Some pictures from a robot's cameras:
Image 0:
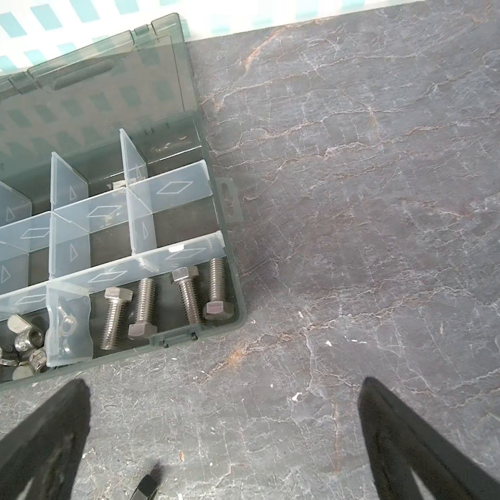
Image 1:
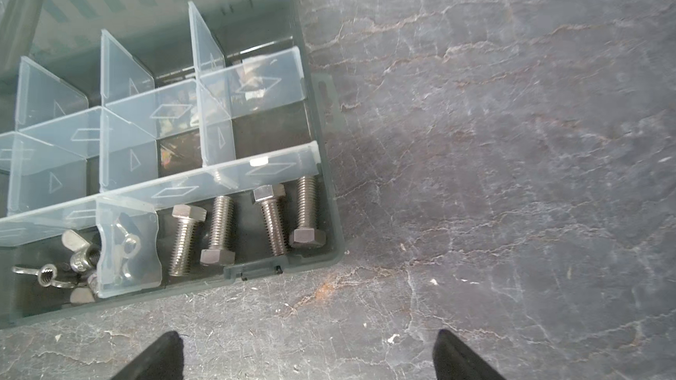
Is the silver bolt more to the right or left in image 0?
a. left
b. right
a
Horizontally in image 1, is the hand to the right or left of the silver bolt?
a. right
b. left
a
